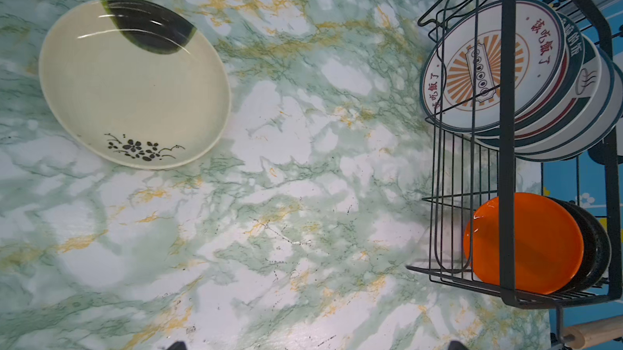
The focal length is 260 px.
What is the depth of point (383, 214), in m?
0.40
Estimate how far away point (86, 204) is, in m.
0.24
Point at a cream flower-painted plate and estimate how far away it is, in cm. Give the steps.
Location: (133, 74)
Endpoints: (101, 155), (168, 9)
Apparent size = sqrt((168 - 101)^2 + (155 - 9)^2) = 161 px
Real size: about 15.1 cm
Depth = focal length * real size / apparent size = 260 * 15.1 / 161 = 24.4 cm
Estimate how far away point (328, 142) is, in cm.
36.0
